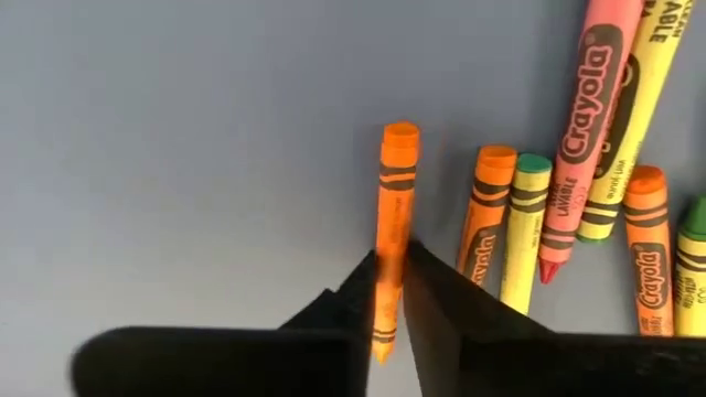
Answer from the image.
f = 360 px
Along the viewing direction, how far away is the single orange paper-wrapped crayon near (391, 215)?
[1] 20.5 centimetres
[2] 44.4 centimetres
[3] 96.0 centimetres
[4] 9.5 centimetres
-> 4
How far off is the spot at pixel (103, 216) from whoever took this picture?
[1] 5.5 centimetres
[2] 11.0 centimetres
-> 2
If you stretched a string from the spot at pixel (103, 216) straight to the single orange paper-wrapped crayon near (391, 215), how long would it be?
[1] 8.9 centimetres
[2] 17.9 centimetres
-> 1
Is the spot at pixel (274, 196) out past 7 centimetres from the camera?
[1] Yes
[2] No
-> 1
